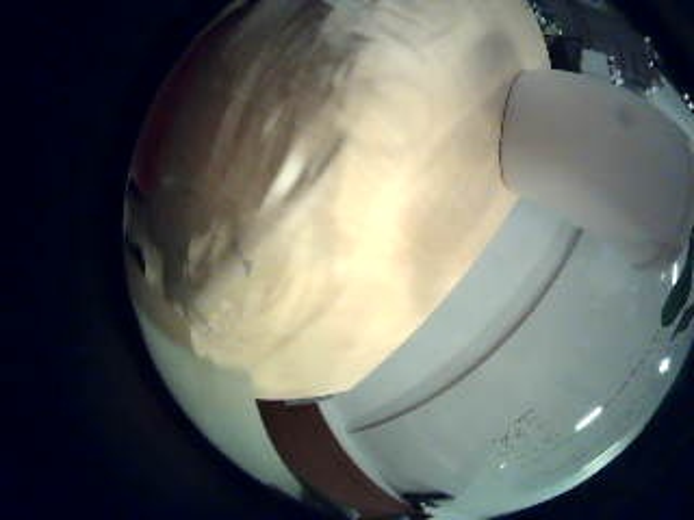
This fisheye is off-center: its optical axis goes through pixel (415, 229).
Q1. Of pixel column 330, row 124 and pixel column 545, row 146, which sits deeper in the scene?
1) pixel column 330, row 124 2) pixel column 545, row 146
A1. 2

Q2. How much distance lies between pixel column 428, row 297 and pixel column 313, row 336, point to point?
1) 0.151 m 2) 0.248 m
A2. 1

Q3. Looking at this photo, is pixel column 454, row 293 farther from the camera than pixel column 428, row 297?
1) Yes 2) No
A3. 1

